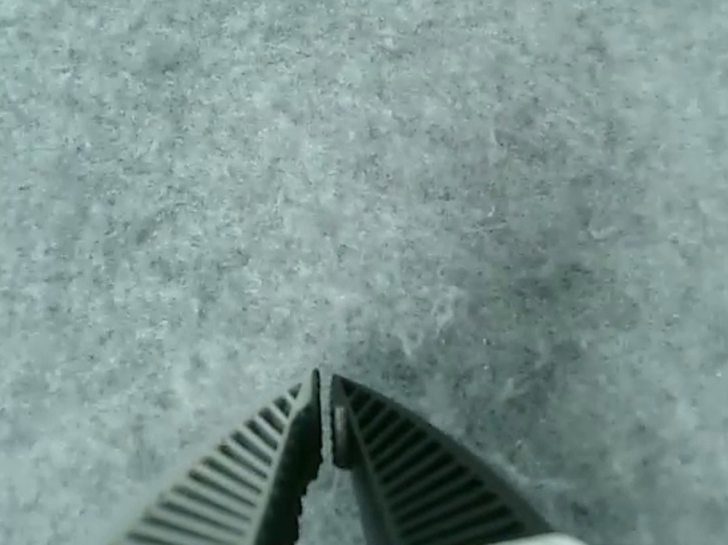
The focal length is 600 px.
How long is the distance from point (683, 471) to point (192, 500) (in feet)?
0.438

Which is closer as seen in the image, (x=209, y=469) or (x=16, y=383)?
(x=209, y=469)

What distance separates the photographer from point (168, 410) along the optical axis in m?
0.160

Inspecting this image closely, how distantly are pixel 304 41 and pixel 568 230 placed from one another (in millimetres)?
91

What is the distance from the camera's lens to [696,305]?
0.167 meters

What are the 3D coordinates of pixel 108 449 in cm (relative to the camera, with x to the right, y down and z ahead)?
(-6.6, 4.6, 15.8)

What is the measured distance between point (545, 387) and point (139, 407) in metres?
0.108

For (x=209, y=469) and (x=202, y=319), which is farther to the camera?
(x=202, y=319)

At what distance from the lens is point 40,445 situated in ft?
0.513

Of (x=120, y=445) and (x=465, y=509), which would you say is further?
(x=120, y=445)

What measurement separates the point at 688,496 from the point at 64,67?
8.07 inches

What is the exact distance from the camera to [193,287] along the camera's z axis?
0.164 meters

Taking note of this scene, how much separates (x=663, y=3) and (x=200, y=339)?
0.163 metres

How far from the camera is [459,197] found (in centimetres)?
16.9

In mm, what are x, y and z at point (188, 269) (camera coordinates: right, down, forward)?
(-48, -1, 164)

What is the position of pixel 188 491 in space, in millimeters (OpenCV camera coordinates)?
(-26, 33, 91)

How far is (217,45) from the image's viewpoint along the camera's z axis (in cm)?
17.2

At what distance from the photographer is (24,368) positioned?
15.8cm

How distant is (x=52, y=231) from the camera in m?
0.163

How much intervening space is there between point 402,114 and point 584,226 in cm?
6.0

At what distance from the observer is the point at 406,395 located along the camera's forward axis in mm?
162
